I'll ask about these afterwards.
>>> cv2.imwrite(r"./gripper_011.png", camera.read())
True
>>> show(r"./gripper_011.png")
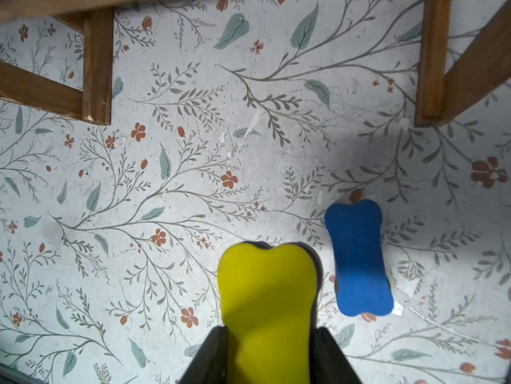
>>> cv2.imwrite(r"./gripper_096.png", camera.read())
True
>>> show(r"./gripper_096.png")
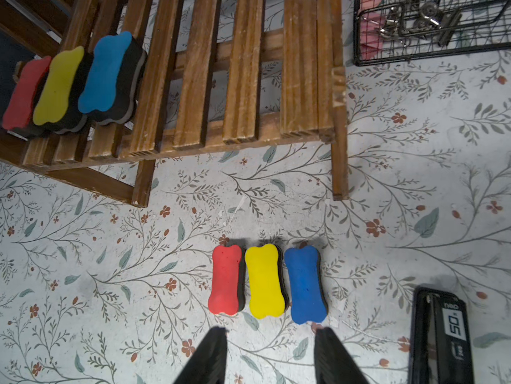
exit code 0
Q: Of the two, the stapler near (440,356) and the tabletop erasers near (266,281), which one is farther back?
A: The tabletop erasers.
